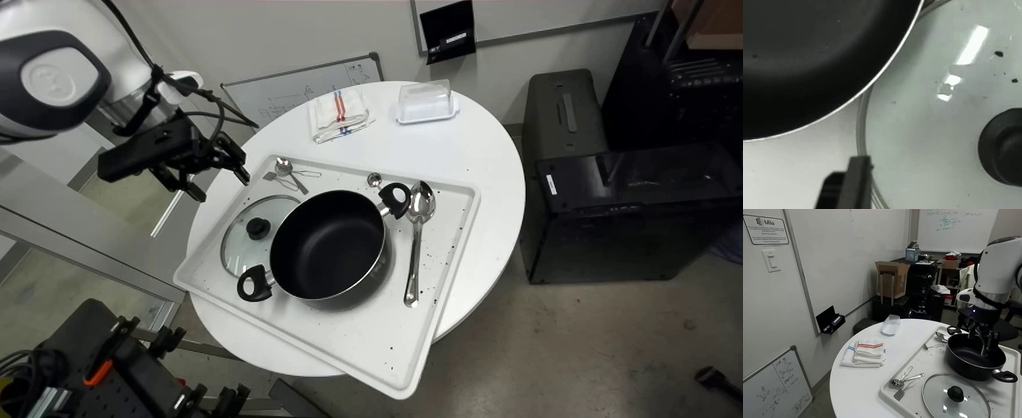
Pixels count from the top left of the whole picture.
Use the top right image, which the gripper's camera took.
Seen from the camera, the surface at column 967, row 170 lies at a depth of 39.9 cm.
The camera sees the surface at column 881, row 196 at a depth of 41.0 cm.
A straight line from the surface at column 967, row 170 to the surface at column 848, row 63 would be 13.3 cm long.
